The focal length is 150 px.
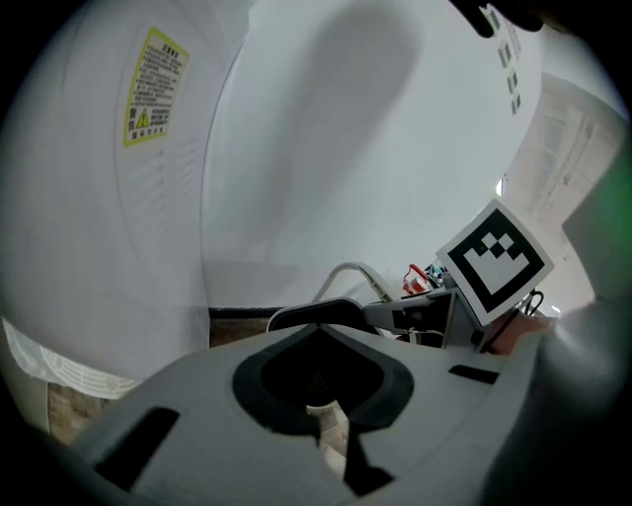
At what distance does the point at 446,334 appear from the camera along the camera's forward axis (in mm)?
83

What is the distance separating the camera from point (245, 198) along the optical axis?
0.269 meters

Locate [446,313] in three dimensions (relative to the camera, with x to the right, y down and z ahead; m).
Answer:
(0.099, 0.046, 0.088)

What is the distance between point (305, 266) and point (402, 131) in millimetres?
449

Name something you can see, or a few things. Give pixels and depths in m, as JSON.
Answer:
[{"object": "container", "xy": [308, 312], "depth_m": 0.190}]

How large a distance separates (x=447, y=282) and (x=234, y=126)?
330 mm

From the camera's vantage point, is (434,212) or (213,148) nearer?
(213,148)

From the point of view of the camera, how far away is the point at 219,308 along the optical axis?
1.650ft

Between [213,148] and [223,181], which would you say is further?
[223,181]

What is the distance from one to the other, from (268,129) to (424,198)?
49.4 centimetres

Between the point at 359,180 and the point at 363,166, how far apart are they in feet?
0.107

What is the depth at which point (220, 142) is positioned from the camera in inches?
7.28

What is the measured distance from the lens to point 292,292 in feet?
1.868

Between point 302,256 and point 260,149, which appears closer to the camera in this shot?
point 260,149

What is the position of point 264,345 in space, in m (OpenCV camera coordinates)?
(-0.029, 0.051, 0.072)

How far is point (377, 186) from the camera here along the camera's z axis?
34.2 cm

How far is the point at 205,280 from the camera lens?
1.248 feet

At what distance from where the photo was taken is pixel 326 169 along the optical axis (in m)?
0.279
